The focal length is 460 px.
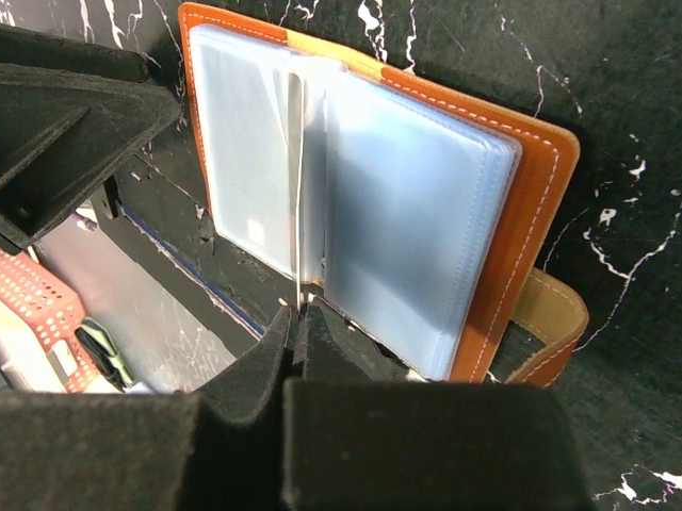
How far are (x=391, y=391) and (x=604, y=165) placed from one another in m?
0.10

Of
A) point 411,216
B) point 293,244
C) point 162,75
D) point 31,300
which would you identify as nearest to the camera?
point 411,216

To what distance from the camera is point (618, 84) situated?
3.99 inches

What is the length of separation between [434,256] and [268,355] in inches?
2.38

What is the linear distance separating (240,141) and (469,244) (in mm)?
103

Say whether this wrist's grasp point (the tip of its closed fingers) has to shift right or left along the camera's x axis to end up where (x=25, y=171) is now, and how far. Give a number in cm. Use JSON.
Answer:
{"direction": "left", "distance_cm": 10.5}

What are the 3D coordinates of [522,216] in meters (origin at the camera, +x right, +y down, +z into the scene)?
(0.045, -0.010, 0.117)

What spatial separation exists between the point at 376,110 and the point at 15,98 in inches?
4.95

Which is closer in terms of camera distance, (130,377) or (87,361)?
(130,377)

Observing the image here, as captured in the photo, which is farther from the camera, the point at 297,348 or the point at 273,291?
the point at 273,291

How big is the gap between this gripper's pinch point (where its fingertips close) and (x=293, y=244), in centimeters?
4.7

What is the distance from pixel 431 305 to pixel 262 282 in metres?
0.14

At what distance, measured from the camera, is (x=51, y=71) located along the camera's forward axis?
0.16 meters

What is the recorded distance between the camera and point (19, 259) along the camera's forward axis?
73.3 centimetres

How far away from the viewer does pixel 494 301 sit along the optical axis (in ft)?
0.45

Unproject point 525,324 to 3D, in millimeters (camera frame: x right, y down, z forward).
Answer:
(56, 21, 141)

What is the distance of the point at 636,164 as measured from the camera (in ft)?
0.35

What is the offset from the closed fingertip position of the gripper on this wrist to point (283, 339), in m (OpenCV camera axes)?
(0.000, 0.001, -0.038)

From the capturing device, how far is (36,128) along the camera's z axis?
16.3 cm

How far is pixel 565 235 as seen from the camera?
0.12 m

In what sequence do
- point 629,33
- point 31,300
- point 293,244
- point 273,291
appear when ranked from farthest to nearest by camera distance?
point 31,300 → point 273,291 → point 293,244 → point 629,33

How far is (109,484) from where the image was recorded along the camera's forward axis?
0.03 m

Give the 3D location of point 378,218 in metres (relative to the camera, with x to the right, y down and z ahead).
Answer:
(0.012, -0.012, 0.147)

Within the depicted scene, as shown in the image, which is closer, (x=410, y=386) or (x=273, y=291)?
(x=410, y=386)

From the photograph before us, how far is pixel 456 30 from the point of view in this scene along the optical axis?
0.12 m

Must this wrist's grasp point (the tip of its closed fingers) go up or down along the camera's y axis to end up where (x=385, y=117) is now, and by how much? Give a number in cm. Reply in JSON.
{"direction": "up", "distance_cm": 5.7}
